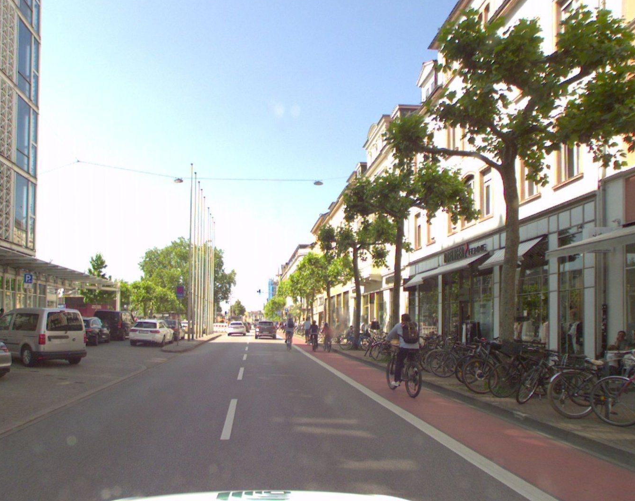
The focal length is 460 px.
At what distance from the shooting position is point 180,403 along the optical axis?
8003 millimetres

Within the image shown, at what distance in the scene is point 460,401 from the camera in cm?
961

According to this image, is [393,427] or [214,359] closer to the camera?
[393,427]

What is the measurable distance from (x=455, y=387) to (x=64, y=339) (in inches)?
432

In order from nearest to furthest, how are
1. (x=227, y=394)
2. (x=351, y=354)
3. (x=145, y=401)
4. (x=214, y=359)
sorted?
(x=145, y=401)
(x=227, y=394)
(x=214, y=359)
(x=351, y=354)

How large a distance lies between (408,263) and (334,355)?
11.7 meters

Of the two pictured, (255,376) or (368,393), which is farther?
(255,376)

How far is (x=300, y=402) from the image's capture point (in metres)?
8.37

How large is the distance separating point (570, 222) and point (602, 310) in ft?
10.1

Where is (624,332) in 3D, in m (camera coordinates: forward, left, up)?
(13.61, -8.12, -2.31)

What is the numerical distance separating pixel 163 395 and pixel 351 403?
3884mm

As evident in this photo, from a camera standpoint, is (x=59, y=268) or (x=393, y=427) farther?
(x=59, y=268)

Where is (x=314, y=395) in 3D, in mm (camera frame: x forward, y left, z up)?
(9305, 109, -2979)

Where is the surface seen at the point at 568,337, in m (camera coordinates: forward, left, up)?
(16.19, -8.02, -2.92)

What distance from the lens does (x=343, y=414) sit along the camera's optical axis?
7432mm

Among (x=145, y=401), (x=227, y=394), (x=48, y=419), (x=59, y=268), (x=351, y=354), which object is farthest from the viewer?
(x=59, y=268)

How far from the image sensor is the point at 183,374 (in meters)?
12.7

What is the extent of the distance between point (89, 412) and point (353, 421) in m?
4.53

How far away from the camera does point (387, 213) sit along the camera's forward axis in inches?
705

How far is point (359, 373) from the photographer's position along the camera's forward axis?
45.9ft

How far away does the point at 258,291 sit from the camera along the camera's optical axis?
7576 cm

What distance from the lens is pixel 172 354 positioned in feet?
65.4

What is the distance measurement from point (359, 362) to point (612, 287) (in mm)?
8385
